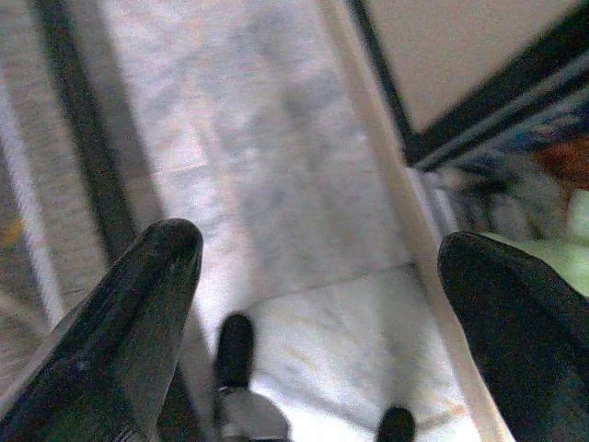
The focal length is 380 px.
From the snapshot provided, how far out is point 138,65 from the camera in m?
0.69

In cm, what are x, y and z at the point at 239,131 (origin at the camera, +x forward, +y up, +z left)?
(68.3, 16.1, 10.5)

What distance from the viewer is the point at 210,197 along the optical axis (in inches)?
26.07

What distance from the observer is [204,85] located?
0.69m

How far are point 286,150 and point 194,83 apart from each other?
21.2 centimetres

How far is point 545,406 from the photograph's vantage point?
65 mm

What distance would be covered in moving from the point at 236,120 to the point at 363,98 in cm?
23.6

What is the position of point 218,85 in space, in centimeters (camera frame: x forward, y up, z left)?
(69.4, 25.0, 14.6)

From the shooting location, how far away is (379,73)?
2.218 feet

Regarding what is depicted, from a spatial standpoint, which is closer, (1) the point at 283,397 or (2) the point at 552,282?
(2) the point at 552,282

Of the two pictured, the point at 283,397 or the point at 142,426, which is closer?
the point at 142,426

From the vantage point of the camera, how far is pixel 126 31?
0.70m

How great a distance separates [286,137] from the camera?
68.4 centimetres

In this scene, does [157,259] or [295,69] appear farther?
[295,69]

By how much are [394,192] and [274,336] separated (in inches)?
12.91

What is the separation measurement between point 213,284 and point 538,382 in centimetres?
61.1

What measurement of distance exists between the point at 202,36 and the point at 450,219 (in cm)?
56.0

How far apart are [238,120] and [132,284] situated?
0.65 m

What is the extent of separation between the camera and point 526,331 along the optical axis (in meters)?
0.07

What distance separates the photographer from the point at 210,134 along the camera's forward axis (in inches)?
26.71

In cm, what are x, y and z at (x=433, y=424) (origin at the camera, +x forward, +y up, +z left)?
(62.7, -34.2, -22.7)
